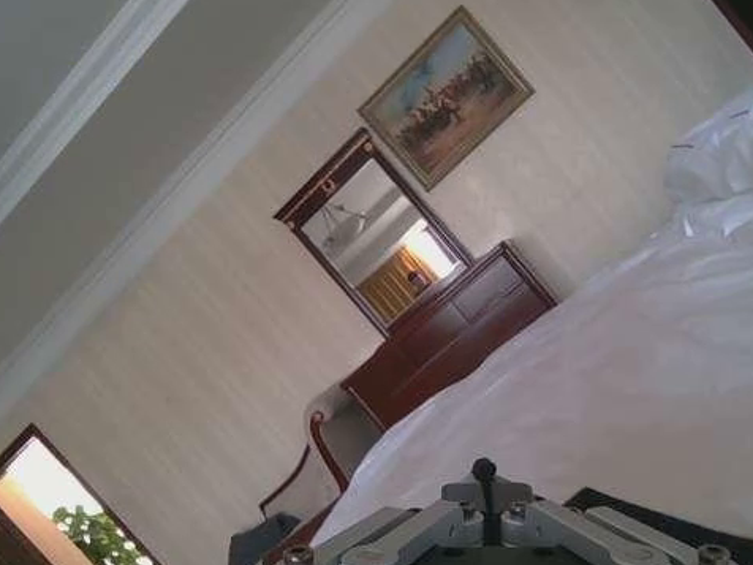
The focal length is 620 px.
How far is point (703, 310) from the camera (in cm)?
62.8
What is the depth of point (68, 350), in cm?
406.5
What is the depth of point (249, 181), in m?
3.67
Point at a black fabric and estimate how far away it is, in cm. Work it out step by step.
Location: (247, 545)
Opposite edges: (227, 564), (285, 512)
Apparent size = √((285 - 227)² + (564 - 512)²) = 78 px
Actual size ≈ 46.0 cm
Depth = focal length × actual size / apparent size = 620 × 46.0 / 78 = 365.6 cm
